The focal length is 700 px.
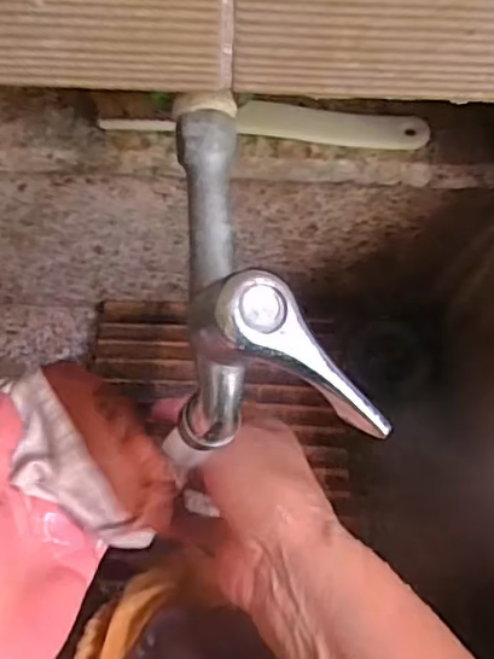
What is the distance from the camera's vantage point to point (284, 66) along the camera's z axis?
219mm

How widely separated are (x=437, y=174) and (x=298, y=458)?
0.161 m

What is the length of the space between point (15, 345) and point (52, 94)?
23.9cm

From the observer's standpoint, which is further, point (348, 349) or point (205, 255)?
point (348, 349)

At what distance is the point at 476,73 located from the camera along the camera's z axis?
0.724ft

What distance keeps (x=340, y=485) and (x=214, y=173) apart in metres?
0.265

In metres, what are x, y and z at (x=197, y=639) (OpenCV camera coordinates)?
(-0.025, 0.159, 0.355)

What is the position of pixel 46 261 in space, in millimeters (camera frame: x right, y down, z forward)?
(-139, -47, 486)

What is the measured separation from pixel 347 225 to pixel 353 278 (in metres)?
0.113

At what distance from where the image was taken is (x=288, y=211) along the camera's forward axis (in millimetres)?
418

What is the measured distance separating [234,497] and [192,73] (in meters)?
0.172

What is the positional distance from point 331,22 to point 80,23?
0.072 metres

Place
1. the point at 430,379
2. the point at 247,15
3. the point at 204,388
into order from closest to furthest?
the point at 247,15 → the point at 204,388 → the point at 430,379

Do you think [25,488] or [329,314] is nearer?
[25,488]

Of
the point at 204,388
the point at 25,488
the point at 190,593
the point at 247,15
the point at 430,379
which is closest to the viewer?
the point at 247,15

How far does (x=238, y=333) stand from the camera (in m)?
0.210

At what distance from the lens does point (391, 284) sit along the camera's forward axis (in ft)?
1.764

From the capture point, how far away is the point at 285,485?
0.977 feet

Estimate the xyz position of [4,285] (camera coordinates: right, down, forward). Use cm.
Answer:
(-18.1, -3.3, 52.3)

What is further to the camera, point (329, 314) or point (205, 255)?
point (329, 314)

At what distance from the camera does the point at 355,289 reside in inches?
21.43

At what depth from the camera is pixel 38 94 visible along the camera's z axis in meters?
0.362

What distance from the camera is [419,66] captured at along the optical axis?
220 millimetres
